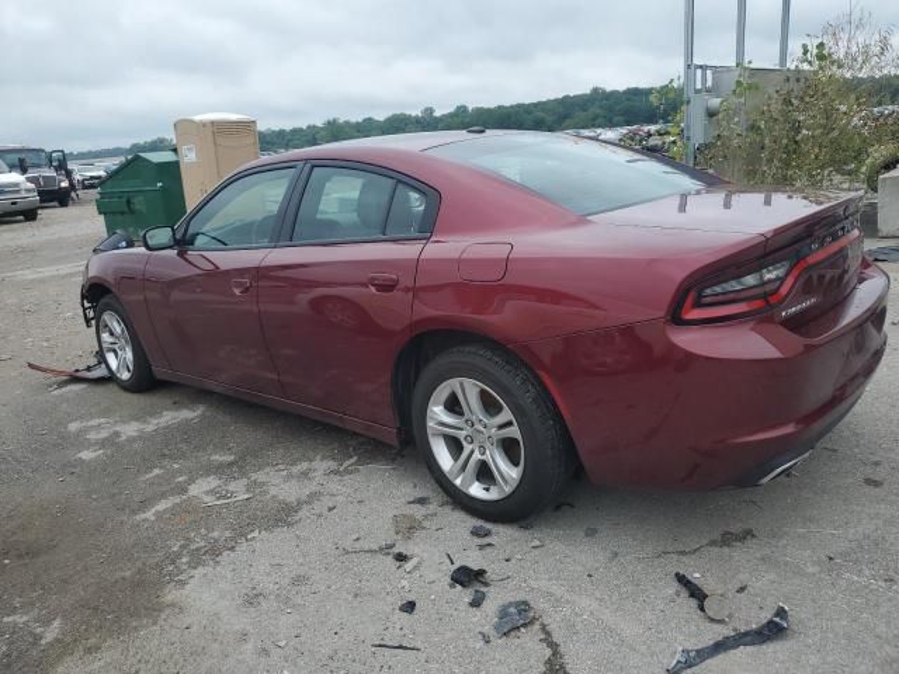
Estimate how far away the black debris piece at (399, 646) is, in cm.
253.9
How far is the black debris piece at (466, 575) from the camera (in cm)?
286.5
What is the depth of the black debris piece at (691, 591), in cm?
267.0
